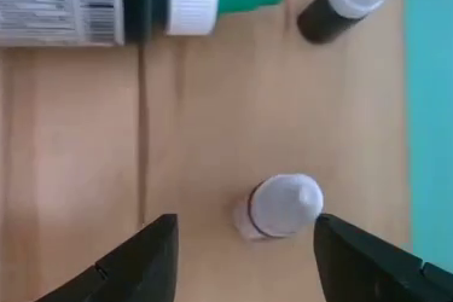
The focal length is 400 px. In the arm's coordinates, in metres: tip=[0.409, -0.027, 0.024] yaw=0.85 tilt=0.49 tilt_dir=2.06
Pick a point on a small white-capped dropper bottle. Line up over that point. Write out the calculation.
Small white-capped dropper bottle: pixel (279, 205)
Where the gripper would land: (232, 230)
Offset right in the image ≈ 0.008 m
Offset up in the image ≈ 0.009 m
Image right, in the arm's axes = (cos(yaw), sin(yaw)) = (cos(0.85), sin(0.85)) = (0.660, 0.751)
Image up, in the arm's axes = (-sin(yaw), cos(yaw)) = (-0.751, 0.660)
Move = offset right · image right + offset up · image up = 0.008 · (0.660, 0.751) + 0.009 · (-0.751, 0.660) = (-0.001, 0.012) m
Goal = tip + move = (0.409, -0.027) + (-0.001, 0.012) = (0.408, -0.015) m
Length of the move = √((-0.001)² + 0.012²) = 0.012 m
Lined up before moving (within 0.02 m)? 0.012 < 0.02, so yes
